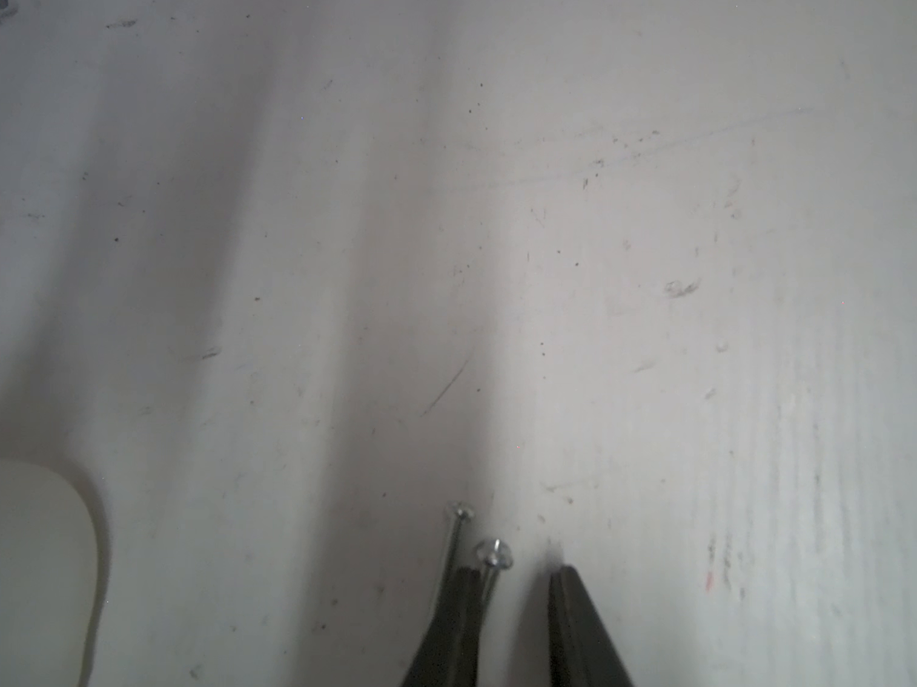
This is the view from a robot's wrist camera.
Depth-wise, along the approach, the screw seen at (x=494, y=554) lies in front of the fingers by 1cm.
